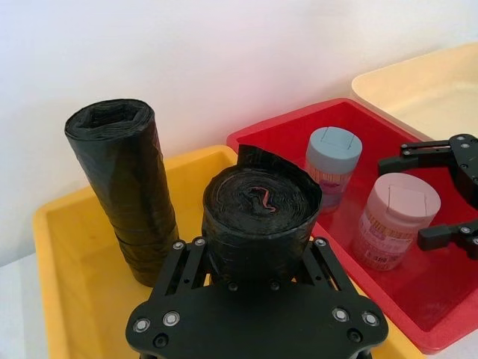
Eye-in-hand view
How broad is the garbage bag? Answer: about 5 cm
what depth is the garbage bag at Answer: about 12 cm
